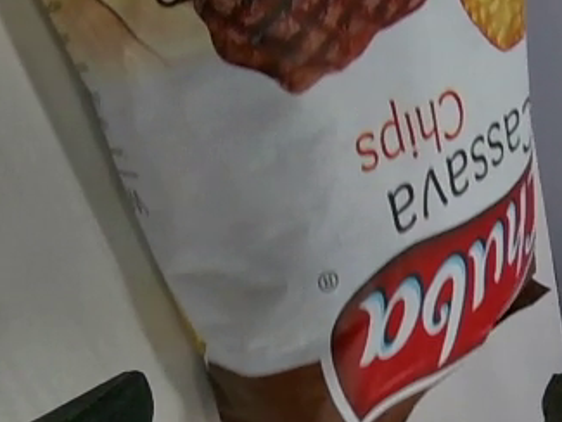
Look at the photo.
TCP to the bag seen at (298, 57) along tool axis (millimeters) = 59
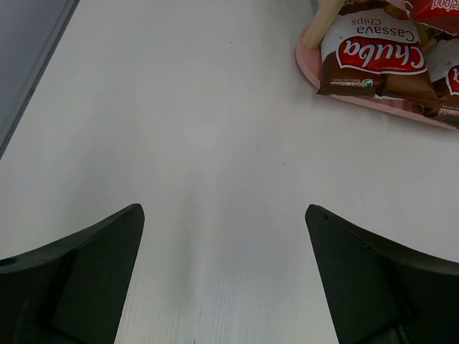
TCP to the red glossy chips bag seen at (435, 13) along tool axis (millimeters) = 201
